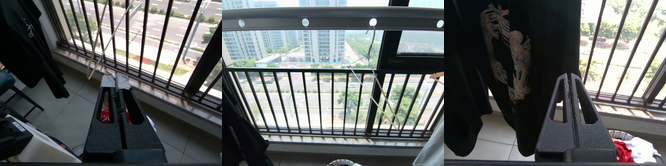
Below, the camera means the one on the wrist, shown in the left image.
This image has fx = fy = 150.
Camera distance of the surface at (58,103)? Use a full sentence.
The surface at (58,103) lies at roughly 1.67 m from the camera.
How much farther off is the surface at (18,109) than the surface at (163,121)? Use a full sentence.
Behind the surface at (163,121), at a greater camera distance, sits the surface at (18,109), by 0.22 m.
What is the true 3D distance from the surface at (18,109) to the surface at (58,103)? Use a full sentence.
Between the surface at (18,109) and the surface at (58,103), the distance is 0.48 m.
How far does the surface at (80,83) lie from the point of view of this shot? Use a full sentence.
From the lens, the surface at (80,83) is about 1.80 m away.
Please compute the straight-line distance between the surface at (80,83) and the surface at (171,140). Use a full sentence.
From the surface at (80,83) to the surface at (171,140) it is 1.12 m.
